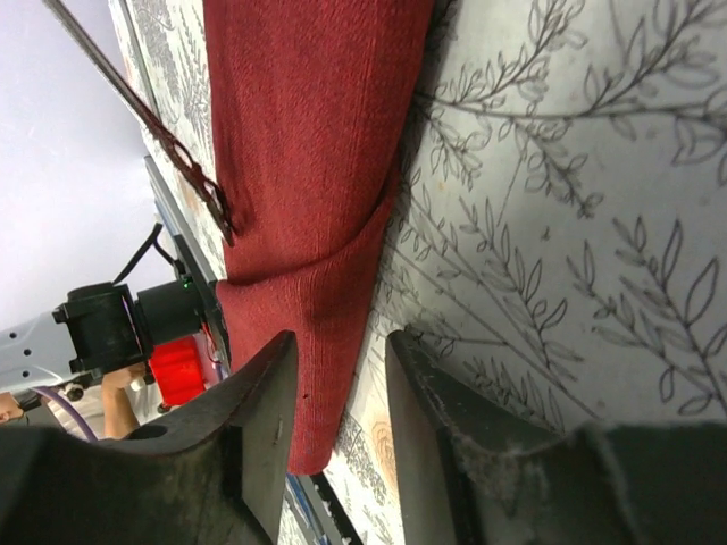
Is the point at (80, 478) further away from the camera than the point at (575, 285)? (Y/N)
N.
Is the point at (705, 300) further away from the camera than the point at (498, 367)? (Y/N)
N.
Is the point at (621, 162) further away from the camera than the point at (324, 380)? (Y/N)
N.
